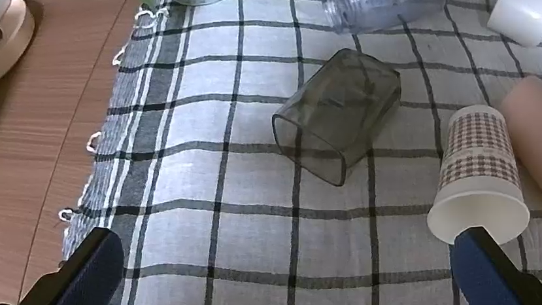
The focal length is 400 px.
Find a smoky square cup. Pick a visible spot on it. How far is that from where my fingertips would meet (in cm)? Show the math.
Where the fingertips would meet: pixel (287, 221), depth ≈ 13.1 cm
Smoky square cup: pixel (336, 113), depth ≈ 30.6 cm
Ahead = object depth - fingertip depth = 30.6 - 13.1 = 17.5 cm
Right of the fingertips ≈ 3.7 cm
Down from the fingertips ≈ -3.7 cm
Straight-line distance = √(ahead² + right² + down²) = √(17.5² + 3.7² + (-3.7)²) = 18.3 cm
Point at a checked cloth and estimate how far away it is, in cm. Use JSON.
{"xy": [293, 294], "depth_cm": 26.5}
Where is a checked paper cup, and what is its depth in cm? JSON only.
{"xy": [479, 173], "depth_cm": 24.2}
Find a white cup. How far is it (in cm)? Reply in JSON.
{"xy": [520, 11], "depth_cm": 36.2}
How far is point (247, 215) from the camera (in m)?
0.303
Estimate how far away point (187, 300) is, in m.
0.264
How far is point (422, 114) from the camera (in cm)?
35.0
